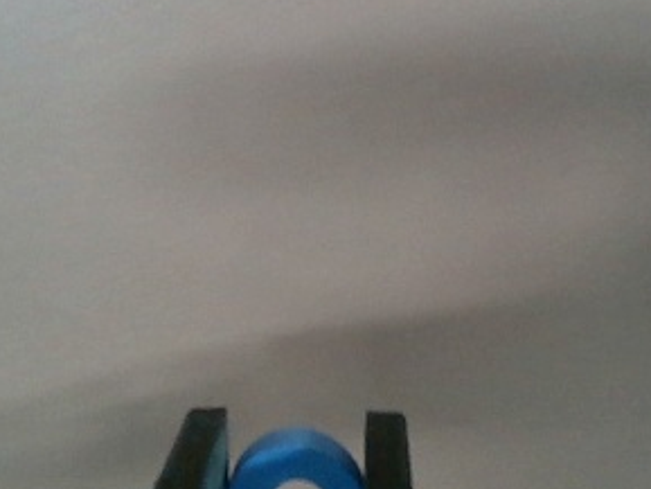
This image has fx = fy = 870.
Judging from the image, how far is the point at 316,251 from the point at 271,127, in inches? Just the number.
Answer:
1.3
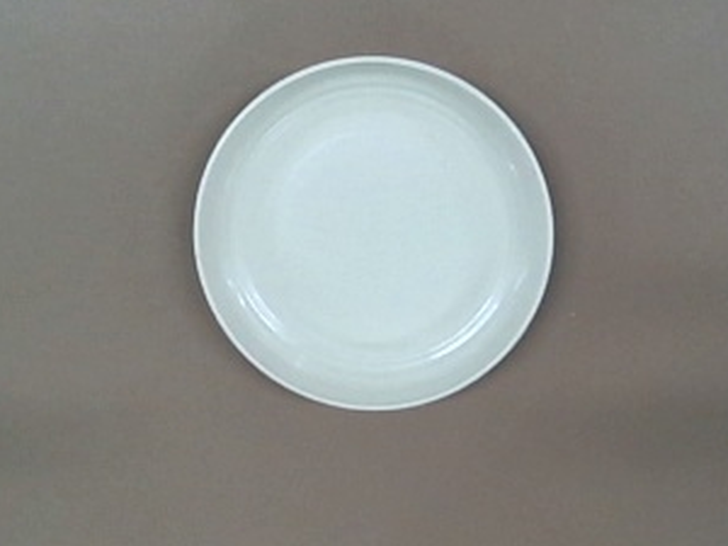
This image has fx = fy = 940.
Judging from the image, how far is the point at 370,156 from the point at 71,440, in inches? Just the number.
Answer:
10.0
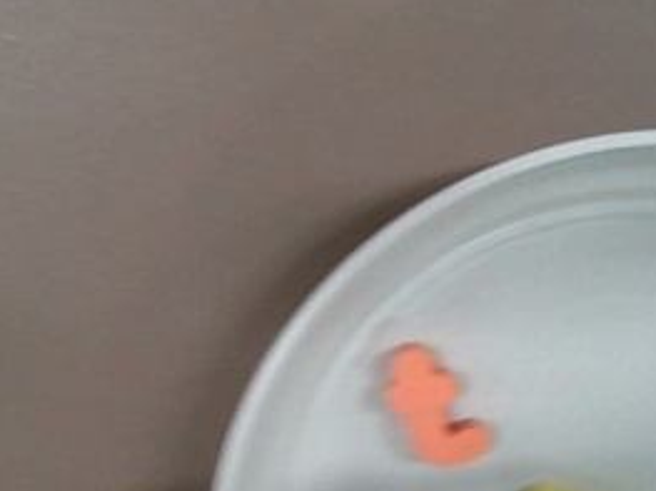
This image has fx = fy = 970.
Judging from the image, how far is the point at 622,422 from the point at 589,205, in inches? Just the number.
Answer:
2.2
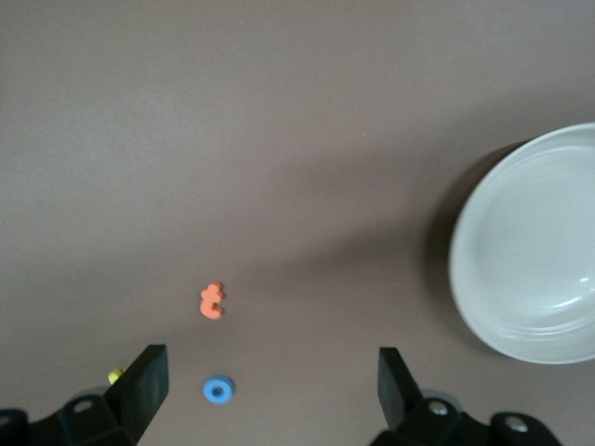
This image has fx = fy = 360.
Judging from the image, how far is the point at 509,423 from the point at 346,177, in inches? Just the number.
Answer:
8.5
